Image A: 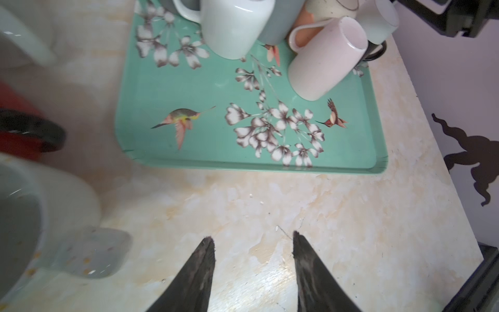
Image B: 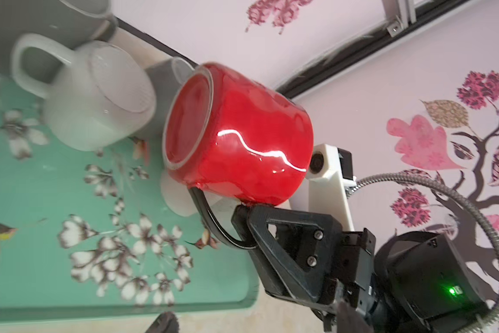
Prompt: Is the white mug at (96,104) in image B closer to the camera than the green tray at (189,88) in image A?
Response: No.

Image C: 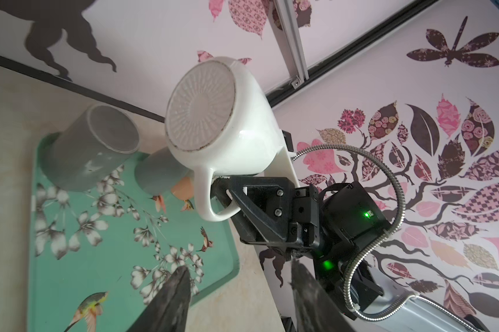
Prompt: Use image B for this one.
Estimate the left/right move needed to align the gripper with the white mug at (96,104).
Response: Left by 0.152 metres.

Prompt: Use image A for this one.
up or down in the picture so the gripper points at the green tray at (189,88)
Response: Up.

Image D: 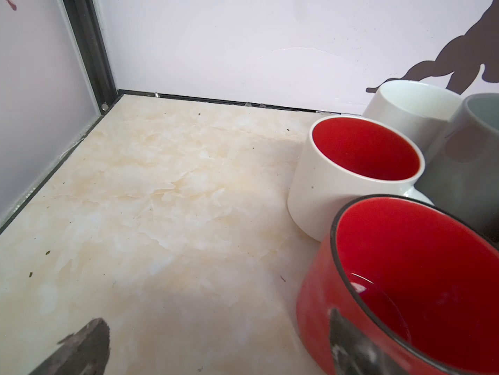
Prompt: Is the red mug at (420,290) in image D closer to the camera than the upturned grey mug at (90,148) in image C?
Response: Yes.

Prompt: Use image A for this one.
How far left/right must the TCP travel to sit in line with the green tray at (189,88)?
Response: Left by 0.085 metres.

